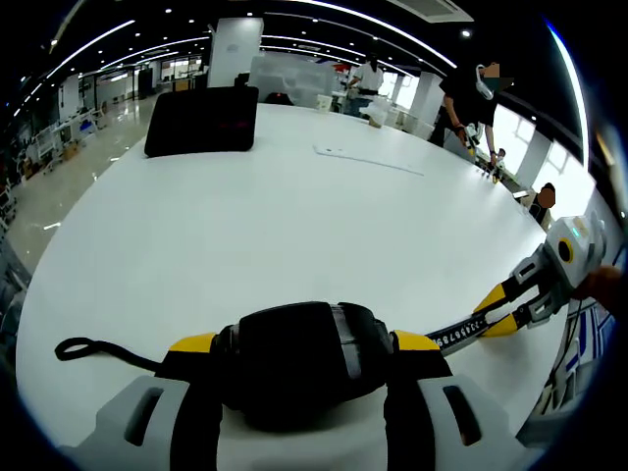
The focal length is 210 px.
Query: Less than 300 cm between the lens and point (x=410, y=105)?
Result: No.
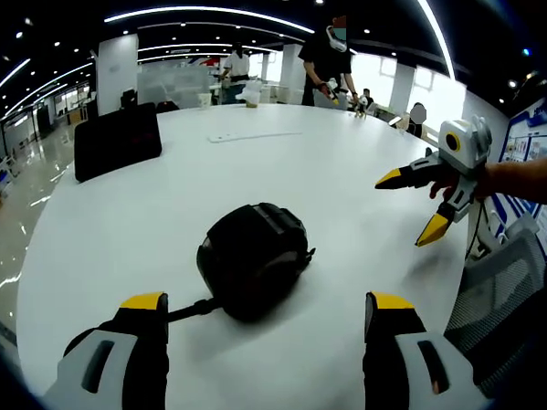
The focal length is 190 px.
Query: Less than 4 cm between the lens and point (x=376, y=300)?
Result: No.
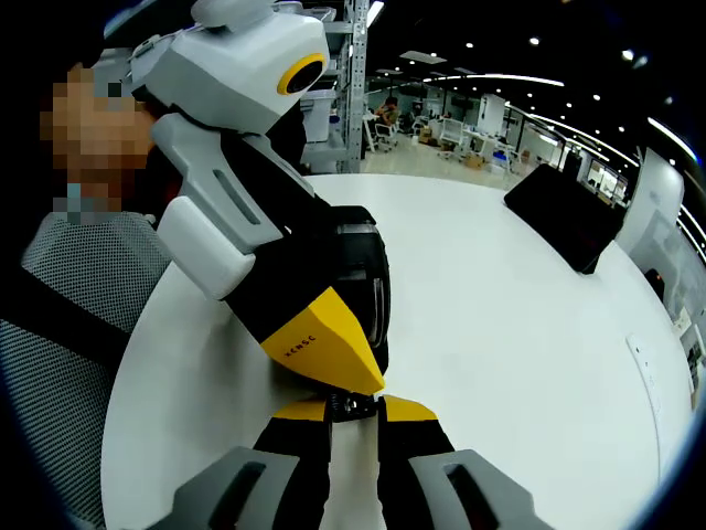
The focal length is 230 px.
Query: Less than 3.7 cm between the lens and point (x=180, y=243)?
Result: No.
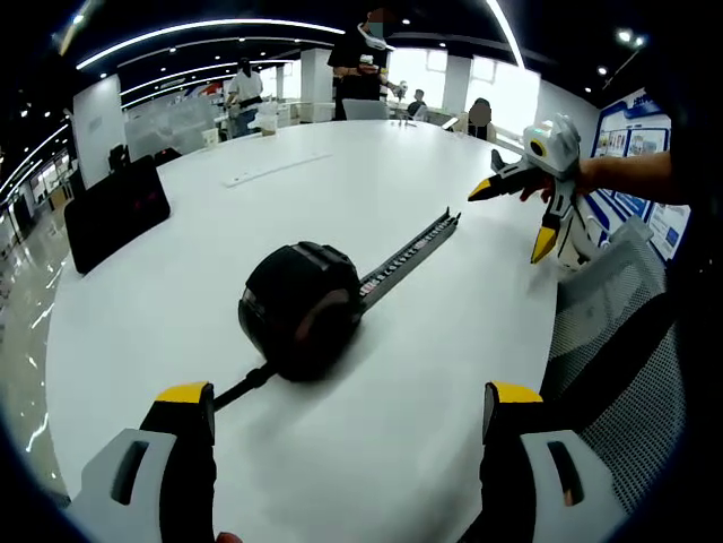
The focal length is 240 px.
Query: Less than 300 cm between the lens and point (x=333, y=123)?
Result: Yes.
